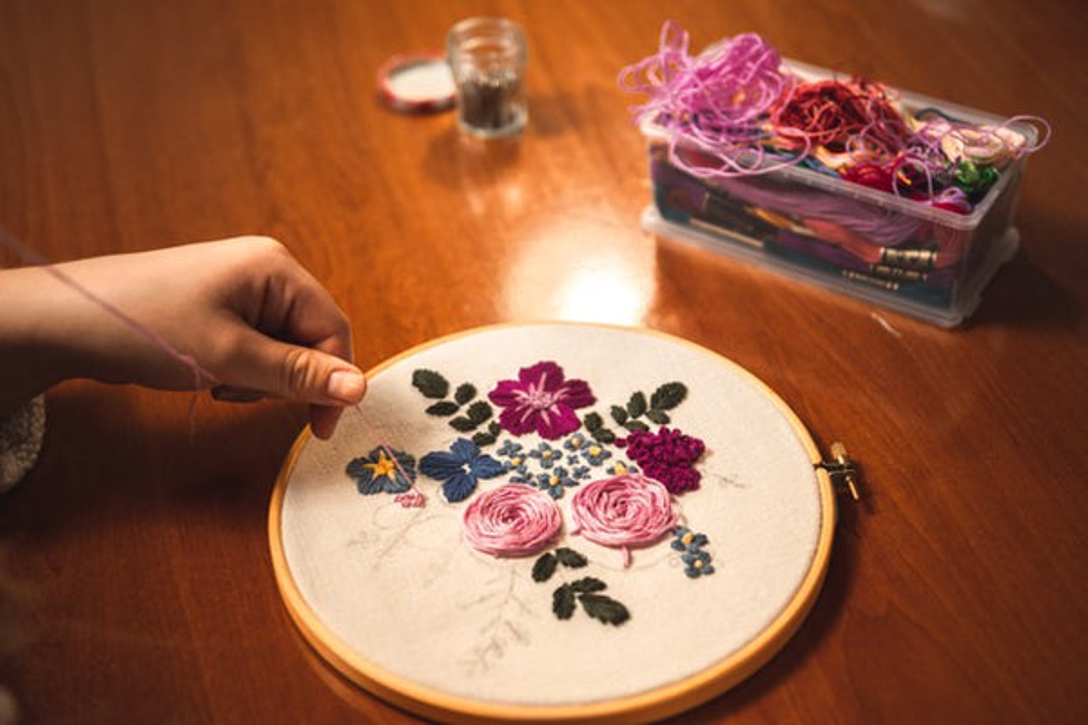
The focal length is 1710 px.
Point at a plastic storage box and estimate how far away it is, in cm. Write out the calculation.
Pixel: (845, 223)
Opposite edges: (653, 198), (1016, 245)
Apparent size = √((1016 − 653)² + (245 − 198)²) = 366 px
True size ≈ 16.5 cm
Distance = focal length × true size / apparent size = 1710 × 16.5 / 366 = 77.1 cm
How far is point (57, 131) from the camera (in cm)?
93.3
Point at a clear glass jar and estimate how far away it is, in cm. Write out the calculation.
Pixel: (488, 75)
Opposite edges: (481, 19), (495, 136)
Apparent size = √((495 − 481)² + (136 − 19)²) = 118 px
True size ≈ 6.3 cm
Distance = focal length × true size / apparent size = 1710 × 6.3 / 118 = 91.3 cm
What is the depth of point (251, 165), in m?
0.895
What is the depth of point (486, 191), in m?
0.868
